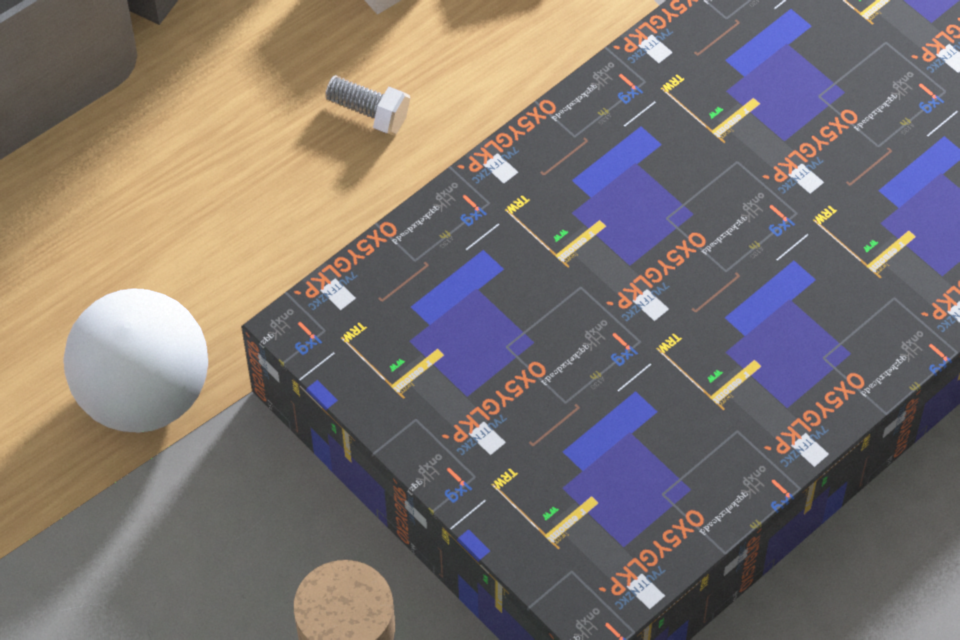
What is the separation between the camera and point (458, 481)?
3.502 ft

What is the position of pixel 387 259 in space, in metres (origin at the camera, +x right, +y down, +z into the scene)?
(-0.037, -0.024, 1.117)

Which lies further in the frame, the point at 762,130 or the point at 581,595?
the point at 762,130

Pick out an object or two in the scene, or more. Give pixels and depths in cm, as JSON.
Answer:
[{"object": "ball", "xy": [135, 360], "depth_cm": 109.6}]

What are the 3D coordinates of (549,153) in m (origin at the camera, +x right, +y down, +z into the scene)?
(0.028, -0.067, 1.141)

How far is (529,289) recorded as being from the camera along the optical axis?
110.9 centimetres

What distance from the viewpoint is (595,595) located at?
1.043m

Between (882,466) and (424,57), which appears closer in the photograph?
(882,466)

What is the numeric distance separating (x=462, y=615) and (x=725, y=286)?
0.542ft

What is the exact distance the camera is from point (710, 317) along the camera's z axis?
43.39 inches

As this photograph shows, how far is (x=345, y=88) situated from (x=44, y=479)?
0.215m

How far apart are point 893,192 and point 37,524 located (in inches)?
14.44

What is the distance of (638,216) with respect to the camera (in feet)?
3.694

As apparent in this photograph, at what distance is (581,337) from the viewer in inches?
43.24

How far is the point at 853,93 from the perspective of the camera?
3.788 feet

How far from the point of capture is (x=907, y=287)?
1108 millimetres

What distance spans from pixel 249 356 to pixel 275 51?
0.574ft

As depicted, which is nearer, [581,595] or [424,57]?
[581,595]
